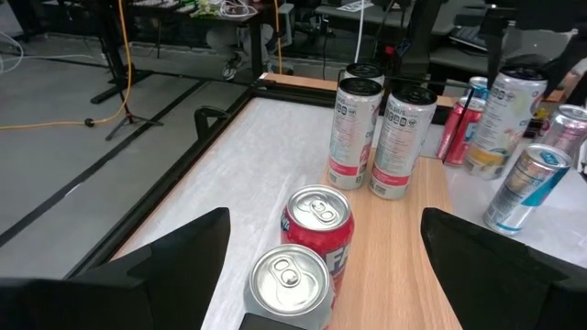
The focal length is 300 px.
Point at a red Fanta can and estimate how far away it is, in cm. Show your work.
Position in the image: (316, 216)
Edge pixels: (281, 229), (349, 244)
Apparent size = √((349 − 281)² + (244 − 229)²) = 70 px
Real size ≈ 5.9 cm
Depth = focal length × real size / apparent size = 300 × 5.9 / 70 = 25.3 cm
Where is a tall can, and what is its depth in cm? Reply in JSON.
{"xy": [410, 108], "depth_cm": 33.9}
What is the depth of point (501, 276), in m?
0.069
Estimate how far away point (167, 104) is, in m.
2.640
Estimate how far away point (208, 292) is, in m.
0.088
